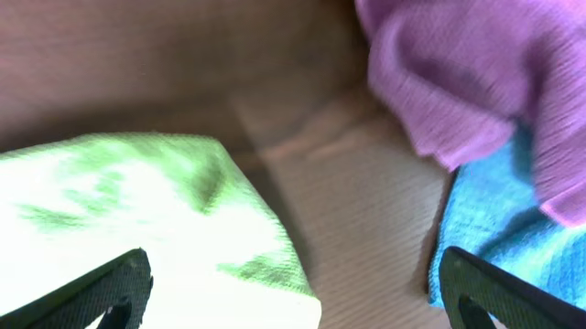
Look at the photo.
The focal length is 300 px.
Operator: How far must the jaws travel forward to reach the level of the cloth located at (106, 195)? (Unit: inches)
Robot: 1.7 in
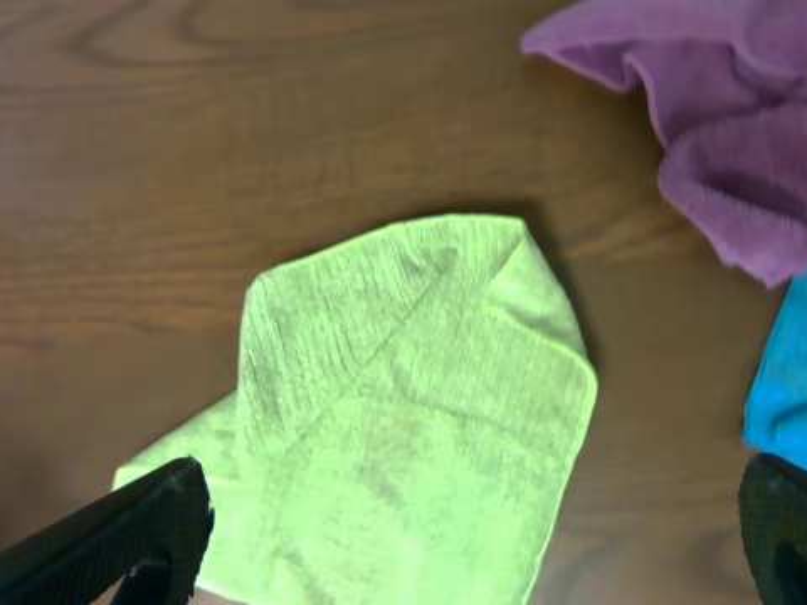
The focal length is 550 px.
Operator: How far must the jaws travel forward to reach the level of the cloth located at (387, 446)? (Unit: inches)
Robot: 8.7 in
